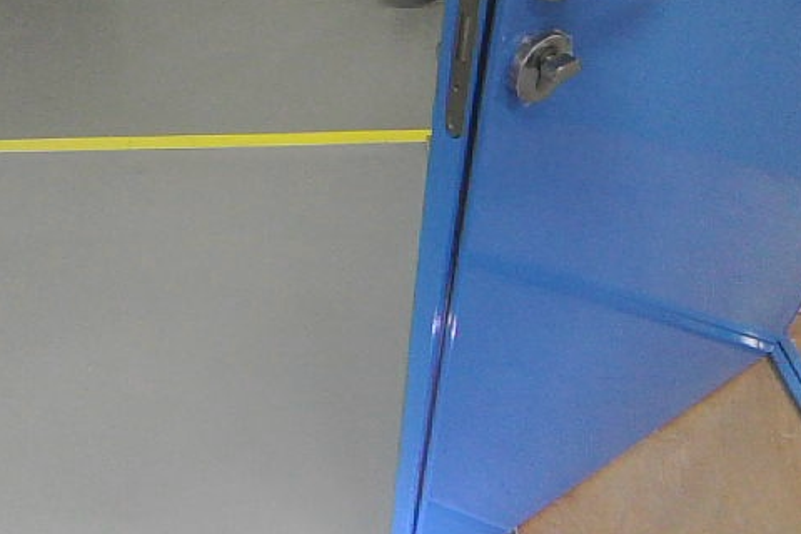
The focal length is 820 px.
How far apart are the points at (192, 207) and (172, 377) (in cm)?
51.5
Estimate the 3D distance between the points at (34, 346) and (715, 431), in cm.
136.3
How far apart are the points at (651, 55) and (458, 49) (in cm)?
22.2
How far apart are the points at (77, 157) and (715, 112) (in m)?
1.652
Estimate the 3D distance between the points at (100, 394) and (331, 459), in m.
0.477
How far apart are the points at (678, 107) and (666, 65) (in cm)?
7.3
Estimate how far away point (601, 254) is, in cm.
91.1
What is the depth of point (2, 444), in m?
1.570
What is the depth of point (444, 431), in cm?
96.3
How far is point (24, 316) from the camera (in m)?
1.780
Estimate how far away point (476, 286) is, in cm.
78.9
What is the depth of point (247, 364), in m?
1.662
